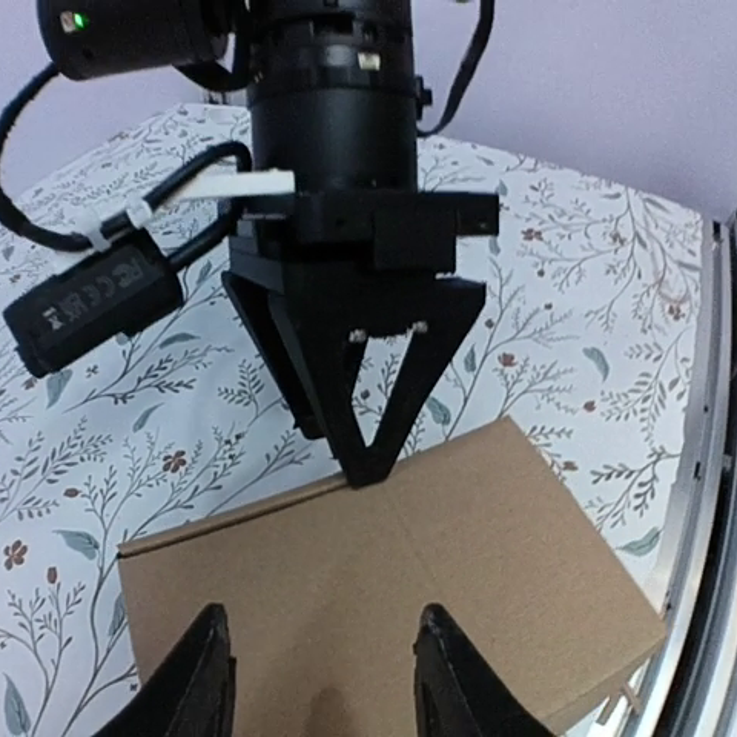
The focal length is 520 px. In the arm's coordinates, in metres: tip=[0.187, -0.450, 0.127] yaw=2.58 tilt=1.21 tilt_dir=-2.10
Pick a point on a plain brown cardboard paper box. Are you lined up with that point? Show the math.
Plain brown cardboard paper box: pixel (324, 571)
Where the gripper would land if lowered straight down: (337, 678)
Offset right in the picture ≈ -0.004 m
Offset up in the picture ≈ 0.036 m
Picture right, in the arm's axes = (cos(yaw), sin(yaw)) = (cos(2.58), sin(2.58)) = (-0.846, 0.533)
Picture up, in the arm's axes = (-sin(yaw), cos(yaw)) = (-0.533, -0.846)
Move = offset right × picture right + offset up × picture up = -0.004 × (-0.846, 0.533) + 0.036 × (-0.533, -0.846) = (-0.016, -0.033) m
New position = tip + move = (0.187, -0.450) + (-0.016, -0.033) = (0.171, -0.483) m
Distance to move = √((-0.016)² + (-0.033)²) = 0.037 m
Lined up (within 0.02 m)? 0.037 ≥ 0.02, so no
